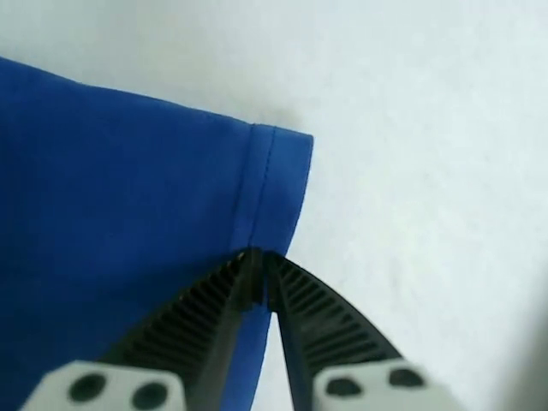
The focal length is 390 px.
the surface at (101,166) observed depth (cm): 13.5
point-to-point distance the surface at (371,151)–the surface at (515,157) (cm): 5.5
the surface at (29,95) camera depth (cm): 13.1
